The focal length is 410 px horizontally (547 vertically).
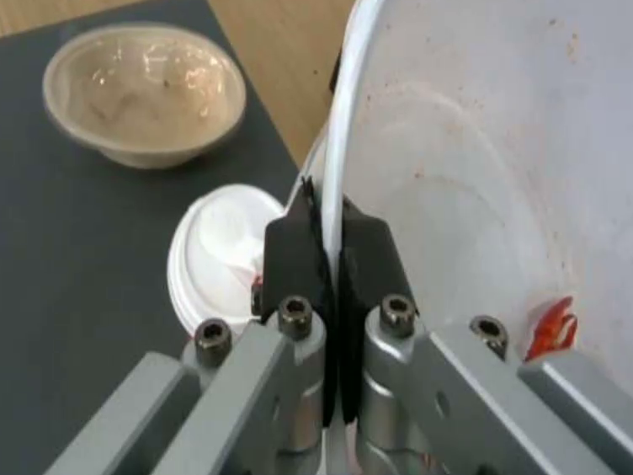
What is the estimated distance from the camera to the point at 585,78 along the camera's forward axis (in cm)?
20.6

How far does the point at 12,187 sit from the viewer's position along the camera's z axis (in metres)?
0.43

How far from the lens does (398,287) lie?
0.331 ft

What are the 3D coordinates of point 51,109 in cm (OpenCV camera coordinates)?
(-27.4, -9.9, 39.6)

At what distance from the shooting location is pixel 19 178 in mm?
431

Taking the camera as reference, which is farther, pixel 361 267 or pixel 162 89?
pixel 162 89

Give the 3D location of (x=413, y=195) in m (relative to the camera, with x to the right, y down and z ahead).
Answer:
(0.047, -0.015, 0.203)

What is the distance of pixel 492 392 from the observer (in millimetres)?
73

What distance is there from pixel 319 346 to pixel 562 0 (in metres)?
0.18

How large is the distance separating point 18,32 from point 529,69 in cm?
60.3

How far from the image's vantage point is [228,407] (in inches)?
2.70

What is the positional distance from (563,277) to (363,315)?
0.18 metres

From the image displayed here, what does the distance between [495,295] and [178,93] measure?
0.42 meters

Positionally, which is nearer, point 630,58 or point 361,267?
point 361,267

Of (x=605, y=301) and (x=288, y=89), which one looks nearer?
(x=605, y=301)

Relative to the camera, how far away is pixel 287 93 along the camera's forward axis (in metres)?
0.59

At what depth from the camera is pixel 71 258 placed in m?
0.41

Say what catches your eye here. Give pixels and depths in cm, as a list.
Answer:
- red food scrap [553, 326]: 22.5 cm
